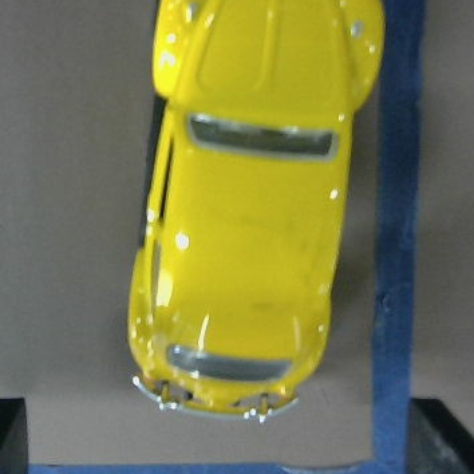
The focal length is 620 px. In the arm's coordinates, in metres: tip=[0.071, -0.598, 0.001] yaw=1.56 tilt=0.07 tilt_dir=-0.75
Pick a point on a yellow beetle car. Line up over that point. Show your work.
Yellow beetle car: at (265, 59)
Spot straight below the gripper: (211, 396)
Gap right in the image ~ 0.011 m
Gap up in the image ~ 0.088 m
Image right, in the arm's axes = (cos(yaw), sin(yaw)) = (cos(1.56), sin(1.56)) = (0.011, 1.000)
Image up, in the arm's axes = (-sin(yaw), cos(yaw)) = (-1.000, 0.011)
Move = gap right * image right + gap up * image up = 0.011 * (0.011, 1.000) + 0.088 * (-1.000, 0.011) = (-0.088, 0.012) m
New position = tip + move = (0.071, -0.598) + (-0.088, 0.012) = (-0.017, -0.586) m
Distance to move = sqrt((-0.088)**2 + 0.012**2) = 0.089 m
Lined up to begin with (within 0.02 m)? 0.089 >= 0.02, so no
